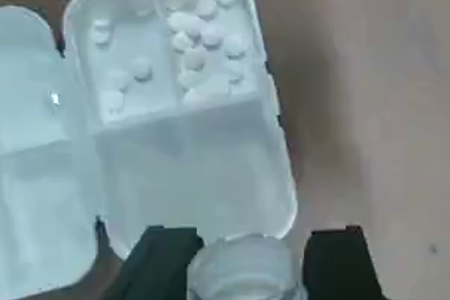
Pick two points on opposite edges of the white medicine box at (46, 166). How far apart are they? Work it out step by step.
Physical span ≈ 10.8 cm
Endpoints: (8, 6), (74, 282)
Apparent span = sqrt((74 - 8)^2 + (282 - 6)^2) = 284 px
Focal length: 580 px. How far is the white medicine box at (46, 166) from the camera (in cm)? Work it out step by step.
Distance = focal length * physical span / apparent span = 580 * 10.8 / 284 = 22.1 cm
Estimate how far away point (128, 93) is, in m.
0.223
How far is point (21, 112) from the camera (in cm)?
22.1
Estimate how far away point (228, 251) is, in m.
0.128
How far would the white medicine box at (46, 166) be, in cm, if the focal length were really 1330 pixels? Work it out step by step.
Distance = focal length * physical span / apparent span = 1330 * 10.8 / 284 = 50.6 cm
